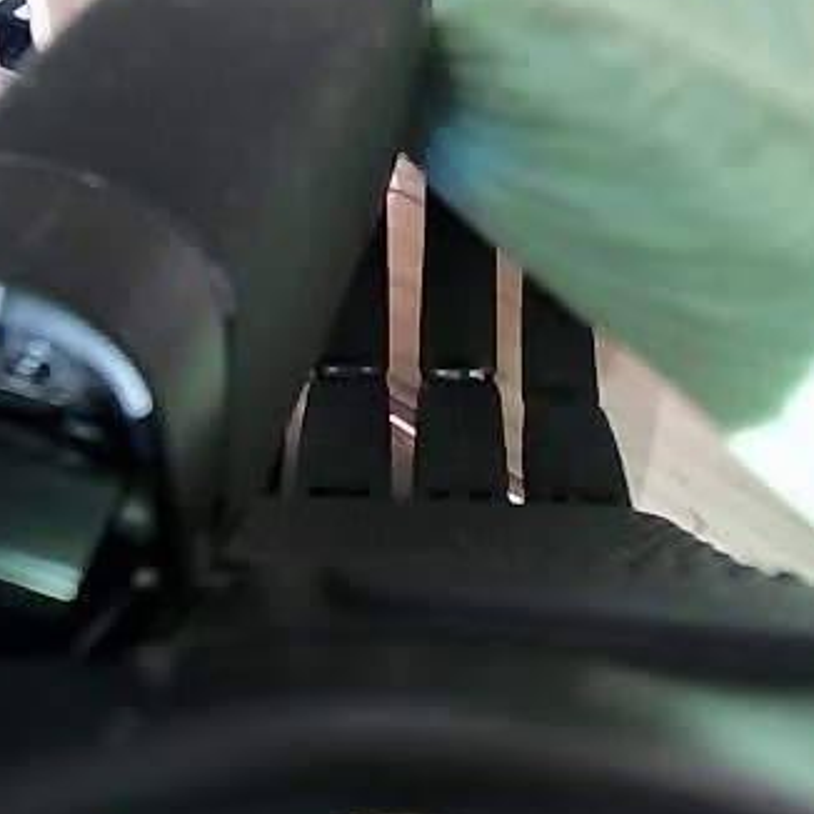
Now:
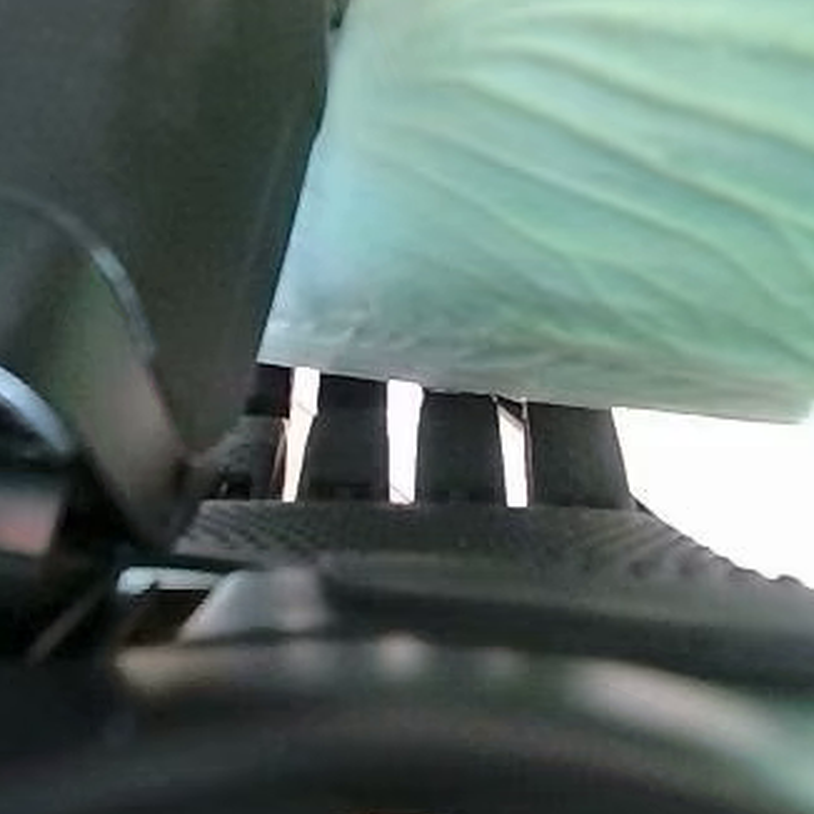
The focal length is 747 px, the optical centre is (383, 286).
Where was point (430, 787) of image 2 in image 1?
on the gripper
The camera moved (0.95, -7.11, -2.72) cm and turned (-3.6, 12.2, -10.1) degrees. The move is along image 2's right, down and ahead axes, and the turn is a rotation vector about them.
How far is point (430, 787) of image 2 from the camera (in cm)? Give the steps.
Match in image 1: it moves with the camera, so can't triangulate
Depth by eye ≈ 4.2 cm
